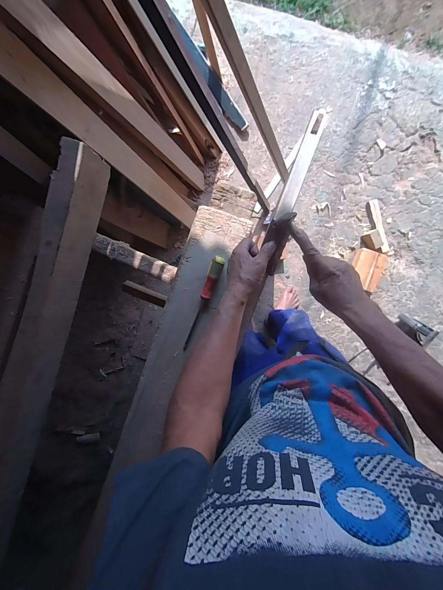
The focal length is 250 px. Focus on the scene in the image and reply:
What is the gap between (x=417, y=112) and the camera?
4.022 feet

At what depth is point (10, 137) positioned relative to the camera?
610 mm

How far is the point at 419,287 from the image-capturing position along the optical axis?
4.163ft

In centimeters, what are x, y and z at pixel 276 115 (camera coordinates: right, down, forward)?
(26.9, -88.5, 124.6)

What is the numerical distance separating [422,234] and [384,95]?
27.48 inches

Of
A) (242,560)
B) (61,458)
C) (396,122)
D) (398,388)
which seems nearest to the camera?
(242,560)

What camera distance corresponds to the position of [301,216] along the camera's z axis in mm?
1286

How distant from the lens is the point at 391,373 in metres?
0.376

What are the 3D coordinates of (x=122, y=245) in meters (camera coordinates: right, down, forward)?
(-0.290, -0.143, 0.715)

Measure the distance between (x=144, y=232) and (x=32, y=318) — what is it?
0.622m

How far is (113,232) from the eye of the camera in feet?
3.864

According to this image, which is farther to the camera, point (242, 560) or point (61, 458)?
point (61, 458)

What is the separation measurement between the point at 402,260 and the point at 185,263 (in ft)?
3.945

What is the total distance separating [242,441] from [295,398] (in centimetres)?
11.9

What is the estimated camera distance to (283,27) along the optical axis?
4.101 feet

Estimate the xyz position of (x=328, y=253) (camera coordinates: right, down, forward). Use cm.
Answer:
(54.7, -21.4, 129.5)

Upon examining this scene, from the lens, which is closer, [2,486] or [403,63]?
[2,486]

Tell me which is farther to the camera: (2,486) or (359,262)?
(359,262)

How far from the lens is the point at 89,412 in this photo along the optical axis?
3.969 ft

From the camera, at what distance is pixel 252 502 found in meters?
0.201

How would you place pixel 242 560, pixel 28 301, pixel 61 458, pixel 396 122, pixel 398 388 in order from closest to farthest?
pixel 242 560 → pixel 398 388 → pixel 28 301 → pixel 61 458 → pixel 396 122

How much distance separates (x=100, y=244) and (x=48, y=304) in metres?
0.216

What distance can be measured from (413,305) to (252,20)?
1.641 meters
